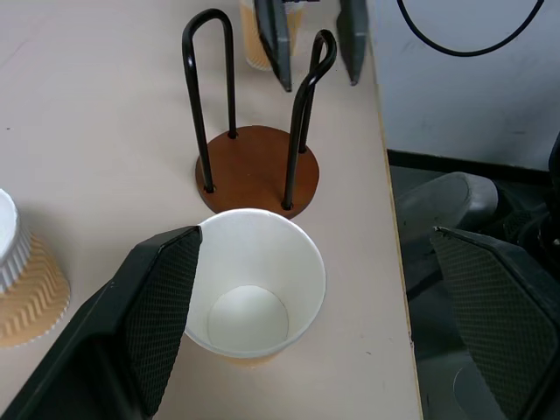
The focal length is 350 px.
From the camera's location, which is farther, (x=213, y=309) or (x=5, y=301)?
(x=213, y=309)

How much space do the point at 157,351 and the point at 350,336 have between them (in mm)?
187

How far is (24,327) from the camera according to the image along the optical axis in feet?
0.64

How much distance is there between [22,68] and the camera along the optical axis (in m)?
0.35

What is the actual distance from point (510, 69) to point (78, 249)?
102.0cm

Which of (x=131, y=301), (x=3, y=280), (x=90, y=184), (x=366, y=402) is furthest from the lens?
(x=90, y=184)

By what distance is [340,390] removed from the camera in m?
0.22

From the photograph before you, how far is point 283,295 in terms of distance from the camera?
0.23 metres

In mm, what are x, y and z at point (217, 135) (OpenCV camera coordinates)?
(-58, -71, 319)

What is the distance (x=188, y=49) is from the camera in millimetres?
179

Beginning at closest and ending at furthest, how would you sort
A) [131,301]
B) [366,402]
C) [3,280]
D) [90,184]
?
[131,301]
[3,280]
[366,402]
[90,184]

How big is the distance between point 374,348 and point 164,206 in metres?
0.19

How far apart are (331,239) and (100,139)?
0.22 meters

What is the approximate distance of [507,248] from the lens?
7.7cm

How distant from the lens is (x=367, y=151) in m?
0.32

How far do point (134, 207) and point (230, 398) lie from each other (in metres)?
0.16

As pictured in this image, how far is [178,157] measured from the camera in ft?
0.99

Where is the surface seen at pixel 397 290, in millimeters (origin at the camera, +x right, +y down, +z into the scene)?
(86, 58, 252)

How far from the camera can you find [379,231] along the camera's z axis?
27.8 centimetres

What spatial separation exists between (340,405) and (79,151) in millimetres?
288

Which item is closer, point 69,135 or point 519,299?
point 519,299

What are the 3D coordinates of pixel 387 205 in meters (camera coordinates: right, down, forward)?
(0.091, -0.005, 0.292)
